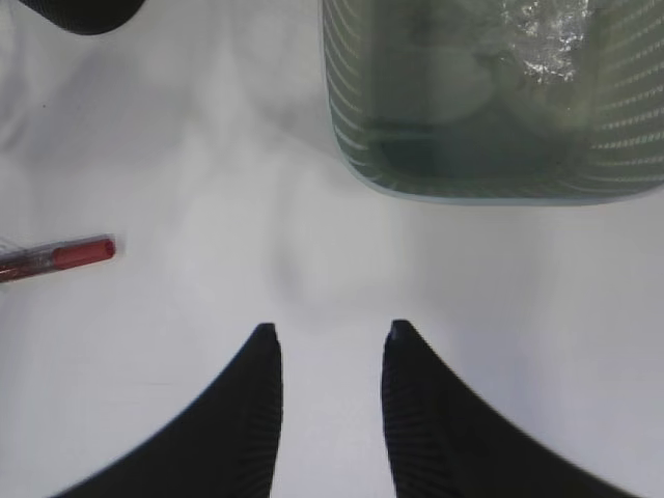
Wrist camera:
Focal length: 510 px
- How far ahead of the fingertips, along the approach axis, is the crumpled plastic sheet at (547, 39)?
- 194 mm.
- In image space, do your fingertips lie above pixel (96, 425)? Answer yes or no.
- Yes.
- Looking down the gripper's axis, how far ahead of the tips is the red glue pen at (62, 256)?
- 175 mm.
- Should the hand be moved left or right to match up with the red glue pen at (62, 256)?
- Left.
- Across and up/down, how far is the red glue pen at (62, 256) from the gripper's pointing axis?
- Left by 155 mm, down by 67 mm.
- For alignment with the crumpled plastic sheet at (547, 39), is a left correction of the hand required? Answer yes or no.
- No.
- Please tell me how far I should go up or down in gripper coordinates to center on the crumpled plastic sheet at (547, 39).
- Up by 52 mm.
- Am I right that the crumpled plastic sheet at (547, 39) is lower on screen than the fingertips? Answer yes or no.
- No.
